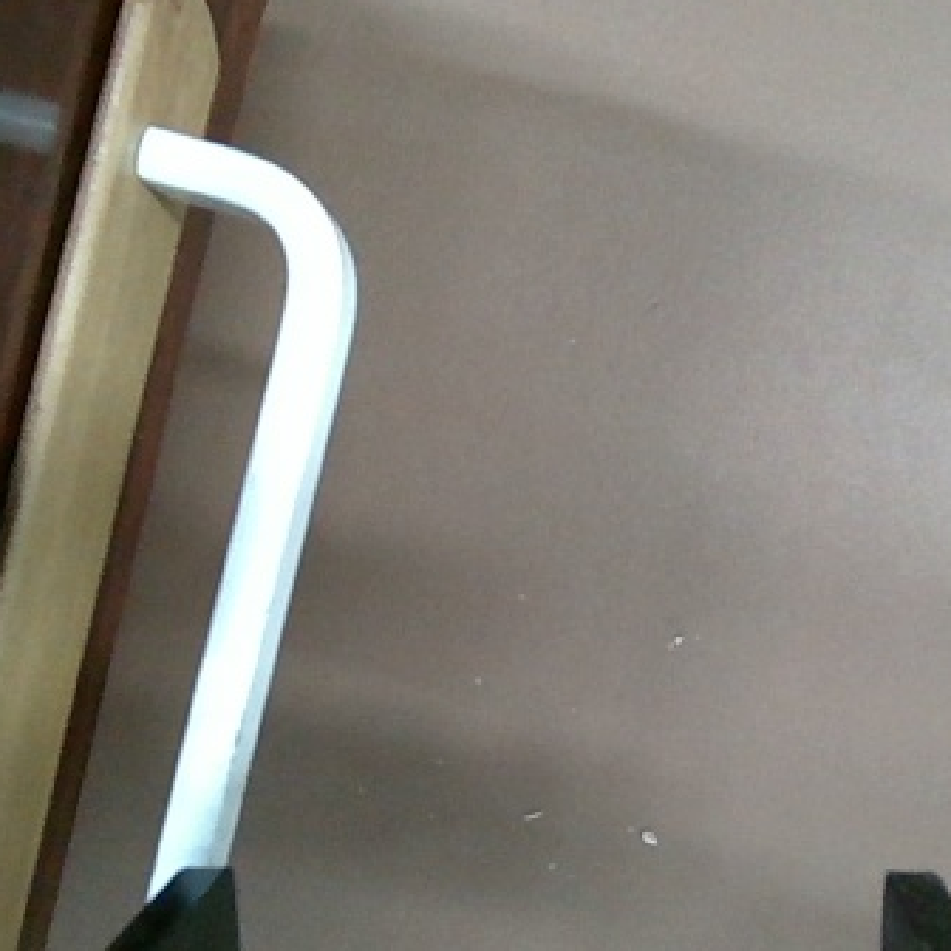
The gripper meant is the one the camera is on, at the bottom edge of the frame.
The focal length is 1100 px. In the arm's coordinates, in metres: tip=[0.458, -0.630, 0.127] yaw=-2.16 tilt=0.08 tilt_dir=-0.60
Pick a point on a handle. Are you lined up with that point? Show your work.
Handle: pixel (182, 165)
Spot straight below the gripper: (592, 739)
Gap right in the picture ≈ -0.047 m
Gap up in the picture ≈ 0.110 m
Picture right, in the arm's axes = (cos(yaw), sin(yaw)) = (cos(-2.16), sin(-2.16)) = (-0.556, -0.831)
Picture up, in the arm's axes = (-sin(yaw), cos(yaw)) = (0.831, -0.556)
Move = gap right × picture right + gap up × picture up = -0.047 × (-0.556, -0.831) + 0.110 × (0.831, -0.556) = (0.118, -0.022) m
Goal = tip + move = (0.458, -0.630) + (0.118, -0.022) = (0.576, -0.652) m
Length of the move = √(0.118² + (-0.022)²) = 0.120 m
Lined up (within 0.02 m)? 0.120 ≥ 0.02, so no
